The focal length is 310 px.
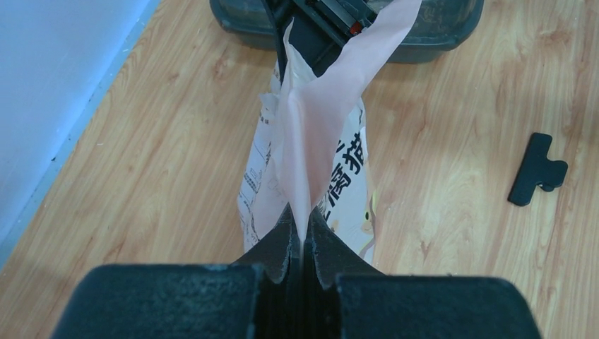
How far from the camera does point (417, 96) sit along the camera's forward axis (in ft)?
1.382

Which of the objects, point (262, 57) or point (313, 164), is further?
point (262, 57)

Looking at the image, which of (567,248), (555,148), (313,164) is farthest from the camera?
(555,148)

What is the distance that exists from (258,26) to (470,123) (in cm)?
30.7

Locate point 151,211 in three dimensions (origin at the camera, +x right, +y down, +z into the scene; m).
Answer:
(-0.205, 0.052, 0.405)

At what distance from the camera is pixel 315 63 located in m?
0.204

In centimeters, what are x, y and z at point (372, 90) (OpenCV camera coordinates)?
(9.5, -11.6, 42.8)

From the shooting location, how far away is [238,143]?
1.382 feet

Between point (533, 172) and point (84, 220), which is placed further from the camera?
point (84, 220)

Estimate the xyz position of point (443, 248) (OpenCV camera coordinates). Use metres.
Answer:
(0.167, 0.093, 0.368)

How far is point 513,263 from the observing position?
0.357m

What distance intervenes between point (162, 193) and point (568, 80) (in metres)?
0.572

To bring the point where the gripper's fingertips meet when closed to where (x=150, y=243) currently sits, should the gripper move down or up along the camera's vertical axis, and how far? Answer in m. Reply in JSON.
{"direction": "down", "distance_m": 0.075}

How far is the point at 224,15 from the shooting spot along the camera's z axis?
0.395 metres

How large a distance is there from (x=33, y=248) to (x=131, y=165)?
6.46 inches

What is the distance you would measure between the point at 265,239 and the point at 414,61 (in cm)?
40.5

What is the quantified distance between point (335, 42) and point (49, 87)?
432 mm

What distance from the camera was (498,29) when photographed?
1.442ft

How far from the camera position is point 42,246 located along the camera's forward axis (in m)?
0.403

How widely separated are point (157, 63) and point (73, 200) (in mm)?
231

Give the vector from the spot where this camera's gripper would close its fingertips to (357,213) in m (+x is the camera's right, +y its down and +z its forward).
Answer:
(0.036, 0.009, 0.050)

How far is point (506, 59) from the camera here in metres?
0.426

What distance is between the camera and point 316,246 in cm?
9.1

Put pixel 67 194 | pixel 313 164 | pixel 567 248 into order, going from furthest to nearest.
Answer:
pixel 67 194 > pixel 567 248 > pixel 313 164

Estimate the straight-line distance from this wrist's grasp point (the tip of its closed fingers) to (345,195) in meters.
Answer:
0.041

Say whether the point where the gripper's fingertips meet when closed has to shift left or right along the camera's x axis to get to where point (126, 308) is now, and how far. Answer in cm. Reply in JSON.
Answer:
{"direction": "left", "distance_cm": 1.7}

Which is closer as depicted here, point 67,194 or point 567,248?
point 567,248
